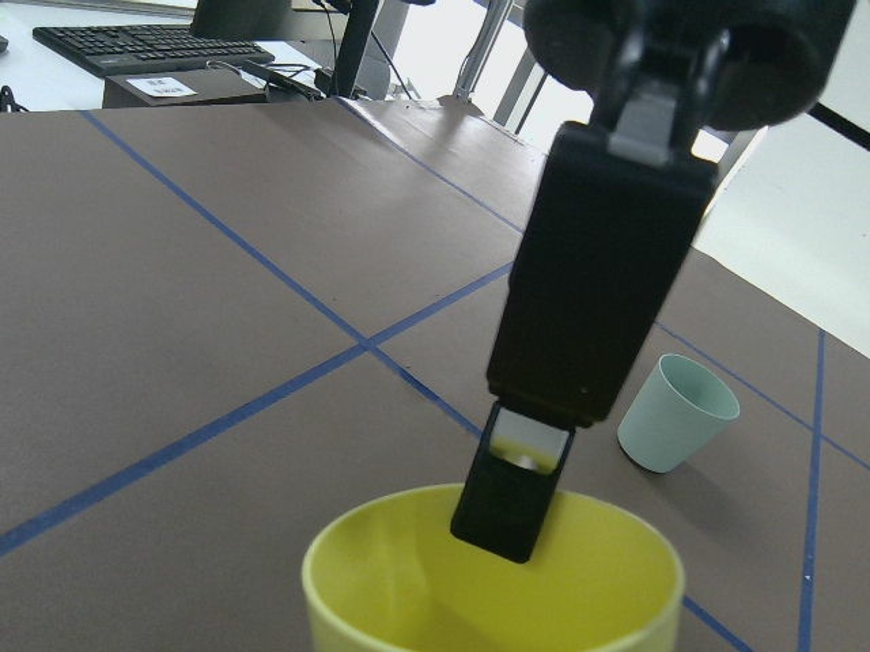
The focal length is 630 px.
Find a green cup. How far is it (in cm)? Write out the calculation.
Location: (684, 406)
Opposite edges: (630, 457), (712, 374)
Size in pixels = sqrt((712 - 630)^2 + (457 - 374)^2) = 117 px
Physical size ≈ 10.2 cm
Distance = focal length * physical size / size in pixels = 630 * 10.2 / 117 = 54.9 cm
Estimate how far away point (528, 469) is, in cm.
15.9
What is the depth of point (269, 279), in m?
0.55
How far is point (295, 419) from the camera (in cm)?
43.6
